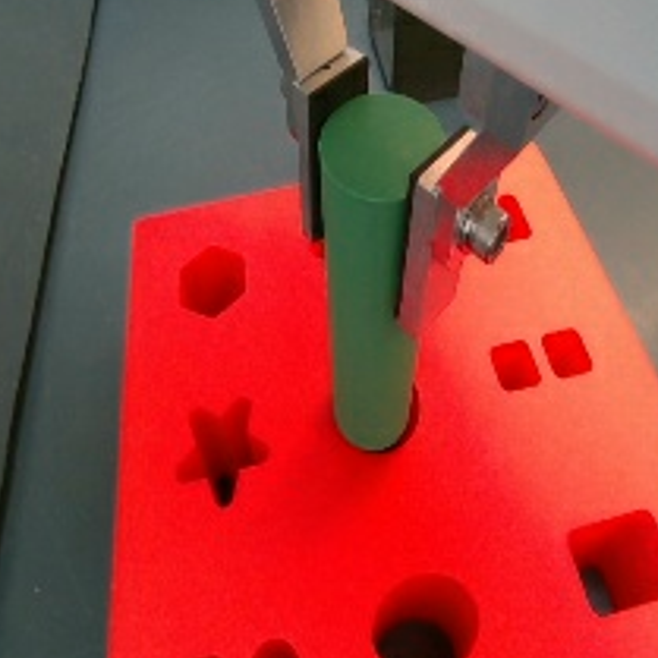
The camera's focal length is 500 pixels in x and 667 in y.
**Question:** Depth estimate for the point at [442, 278], please. In mm, please. Return JSON.
**Answer:** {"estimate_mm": 126}

**Question:** Is it the case that the point at [388, 565] is closer to the camera than the point at [23, 414]? Return JSON.
**Answer:** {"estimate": true}

**Question:** Straight-line distance, the point at [23, 414] to the point at [615, 609]? In mm, please. Return JSON.
**Answer:** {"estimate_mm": 306}

**Question:** What is the depth value of the point at [379, 221]? In mm, please. Return JSON.
**Answer:** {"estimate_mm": 121}

